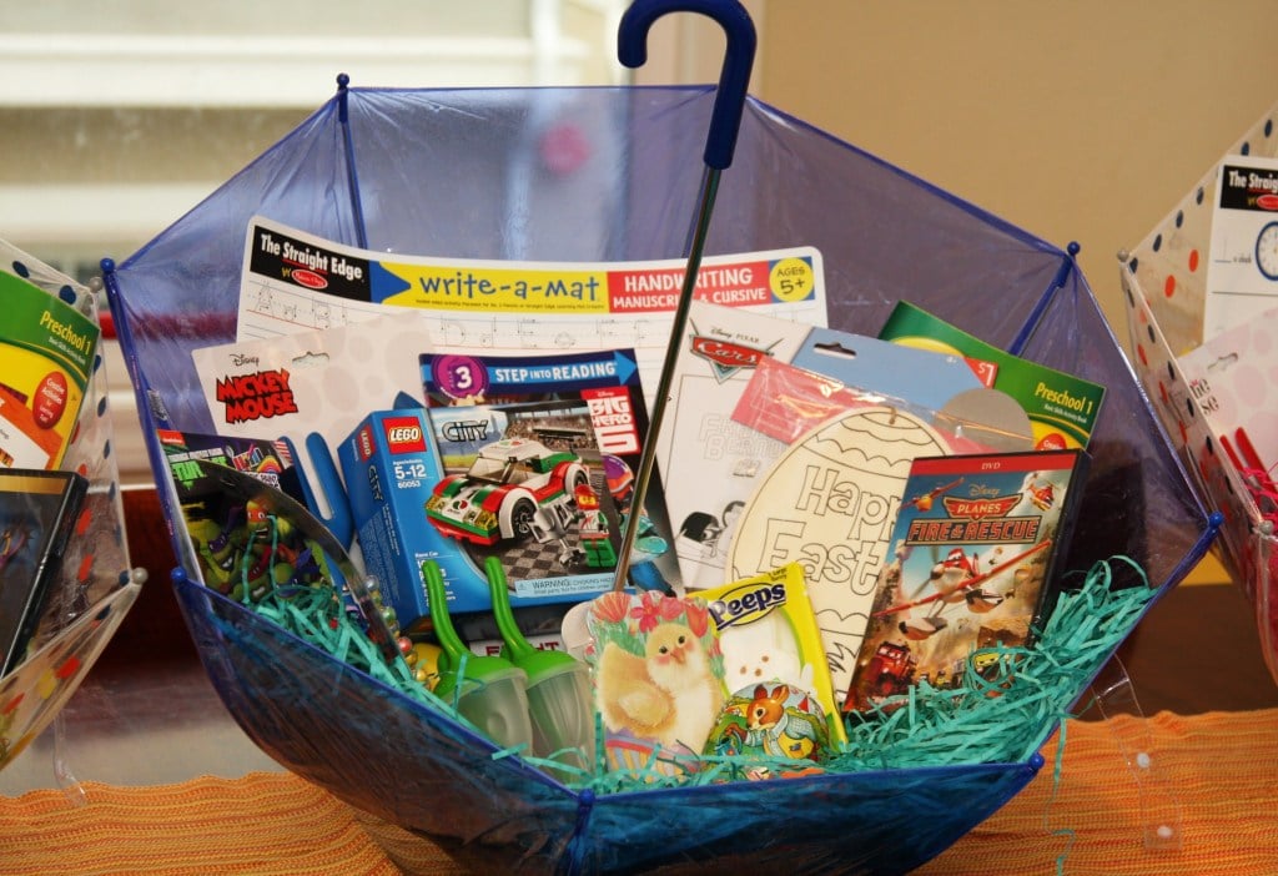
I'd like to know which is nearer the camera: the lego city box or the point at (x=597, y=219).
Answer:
Comparing the lego city box with the point at (x=597, y=219), the nearer to the camera is the lego city box.
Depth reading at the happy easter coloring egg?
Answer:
The distance between the lens and the happy easter coloring egg is 1.4 m.
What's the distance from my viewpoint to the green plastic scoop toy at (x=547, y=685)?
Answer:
The camera is separated from the green plastic scoop toy at (x=547, y=685) by 1.3 m.
